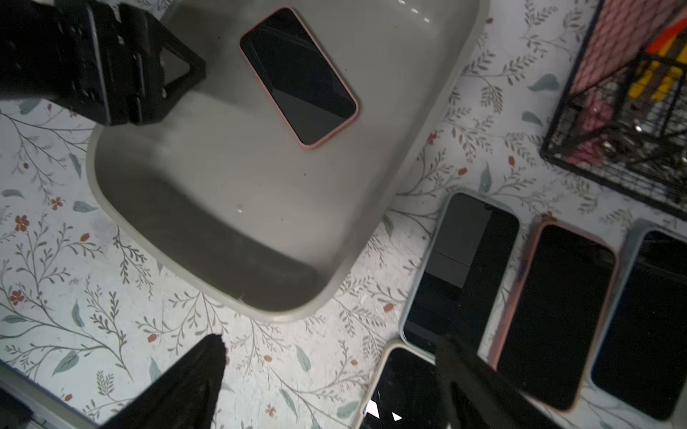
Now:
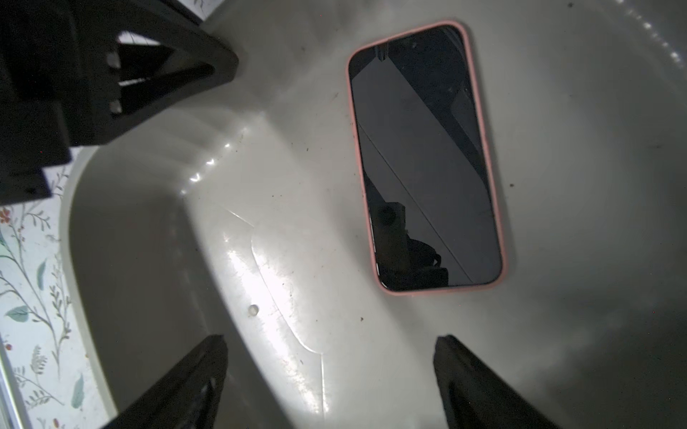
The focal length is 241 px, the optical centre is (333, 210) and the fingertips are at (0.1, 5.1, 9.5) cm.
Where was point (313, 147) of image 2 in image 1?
[238, 99]
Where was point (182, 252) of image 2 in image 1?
[176, 203]
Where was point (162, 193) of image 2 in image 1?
[148, 170]
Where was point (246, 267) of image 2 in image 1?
[222, 185]
